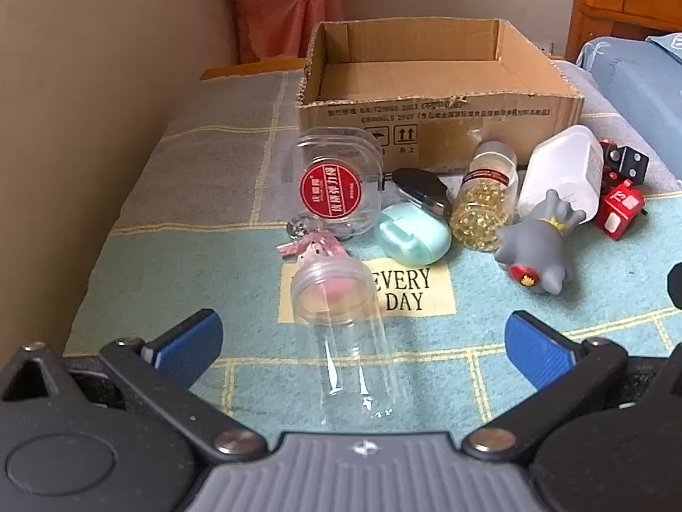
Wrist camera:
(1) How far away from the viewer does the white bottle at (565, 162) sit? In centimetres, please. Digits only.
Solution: 30.5
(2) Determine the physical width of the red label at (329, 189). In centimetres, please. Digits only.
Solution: 4.4
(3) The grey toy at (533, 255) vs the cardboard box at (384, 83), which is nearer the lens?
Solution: grey toy
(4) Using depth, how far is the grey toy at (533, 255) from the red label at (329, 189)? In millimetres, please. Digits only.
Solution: 146
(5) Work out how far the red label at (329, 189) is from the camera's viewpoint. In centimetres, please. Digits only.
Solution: 30.6
